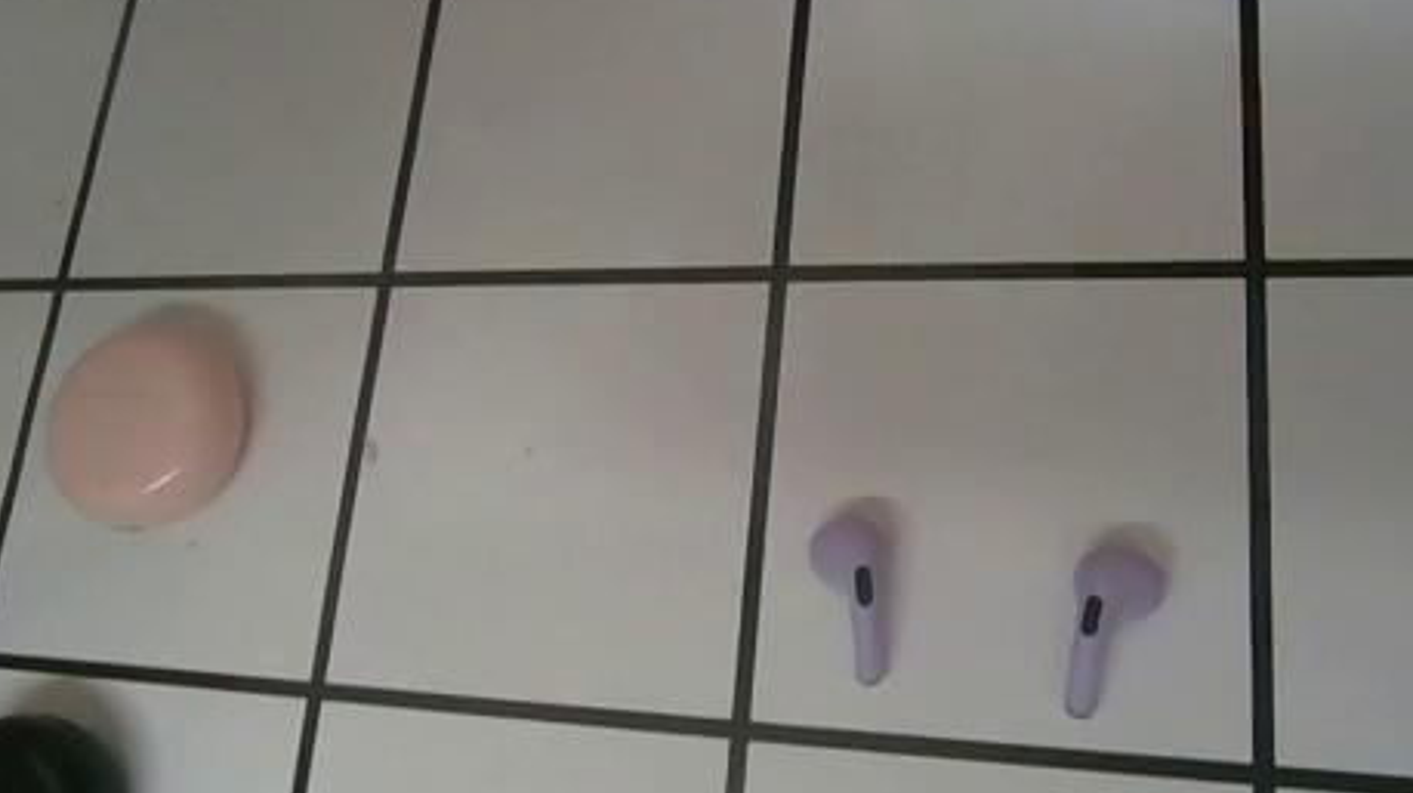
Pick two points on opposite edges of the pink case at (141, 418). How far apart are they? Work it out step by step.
True size ~ 4.9 cm
Edges: (47, 418), (251, 418)
Apparent size = 251 - 47 = 204 px
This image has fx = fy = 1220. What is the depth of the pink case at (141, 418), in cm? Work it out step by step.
Distance from the camera = focal length * true size / apparent size = 1220 * 4.9 / 204 = 29.3 cm
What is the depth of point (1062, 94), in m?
0.269
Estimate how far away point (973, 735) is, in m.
0.238
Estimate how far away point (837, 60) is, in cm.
28.5
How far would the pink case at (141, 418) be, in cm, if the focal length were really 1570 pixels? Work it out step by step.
Distance from the camera = focal length * true size / apparent size = 1570 * 4.9 / 204 = 37.7 cm
